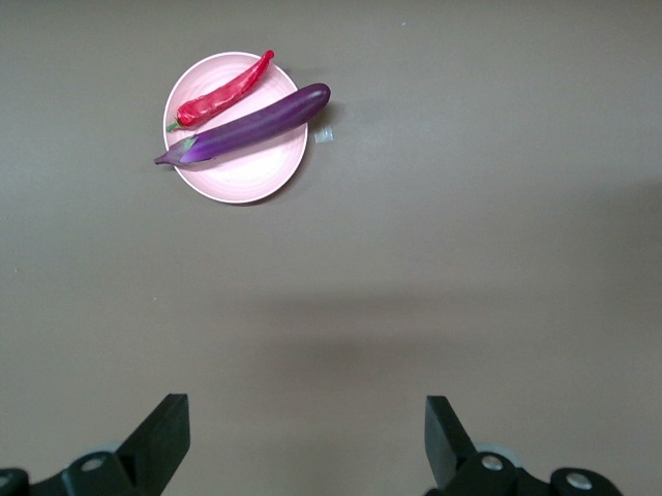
Is a leftward sweep from the image centre the one that risks meeting the red chili pepper at column 193, row 113? yes
Would it be false to say the eggplant is to the right of the red chili pepper at column 193, row 113 from the camera's view? no
